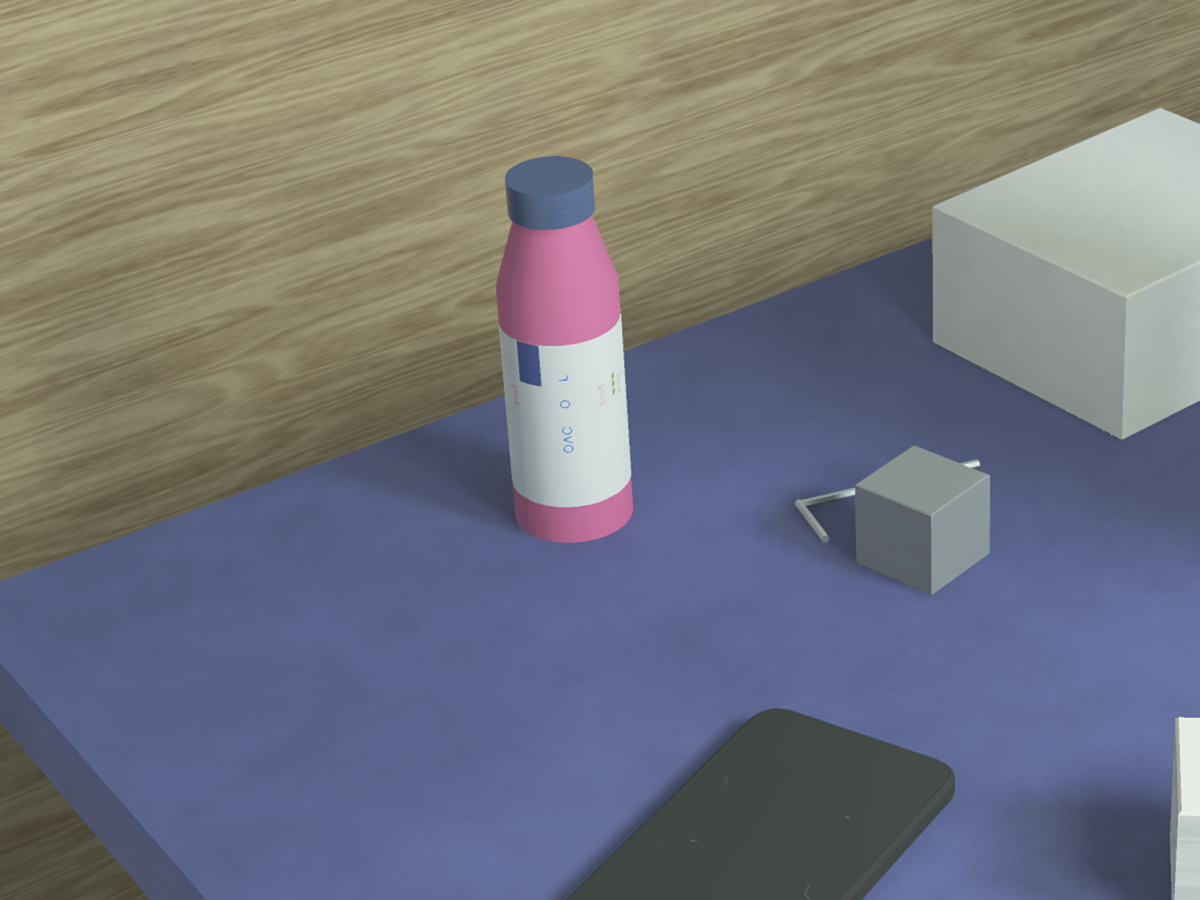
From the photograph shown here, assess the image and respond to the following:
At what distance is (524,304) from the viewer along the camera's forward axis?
1060mm

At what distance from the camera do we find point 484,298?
158.8cm

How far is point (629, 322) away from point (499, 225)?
0.110 m

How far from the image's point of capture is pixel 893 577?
1.072 meters

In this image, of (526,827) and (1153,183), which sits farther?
(1153,183)

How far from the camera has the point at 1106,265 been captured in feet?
3.711

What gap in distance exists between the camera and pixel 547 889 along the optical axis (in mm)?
941

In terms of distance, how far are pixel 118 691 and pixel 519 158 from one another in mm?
580

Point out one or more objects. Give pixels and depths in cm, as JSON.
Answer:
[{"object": "bottle", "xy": [562, 357], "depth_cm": 106.6}, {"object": "box", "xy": [1082, 275], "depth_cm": 112.6}]

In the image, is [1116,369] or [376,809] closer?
[376,809]

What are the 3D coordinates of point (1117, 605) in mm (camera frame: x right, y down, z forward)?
(175, 52, 1051)

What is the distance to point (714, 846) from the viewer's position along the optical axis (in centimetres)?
94.1

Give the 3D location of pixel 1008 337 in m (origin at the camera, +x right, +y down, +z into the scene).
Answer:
(0.154, -0.042, 1.173)

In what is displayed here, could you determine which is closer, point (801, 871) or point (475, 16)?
point (801, 871)

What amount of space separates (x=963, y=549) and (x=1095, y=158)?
0.212 m

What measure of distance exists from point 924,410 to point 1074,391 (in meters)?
0.057

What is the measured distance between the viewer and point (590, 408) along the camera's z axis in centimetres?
107.9

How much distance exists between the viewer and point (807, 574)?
3.540 feet
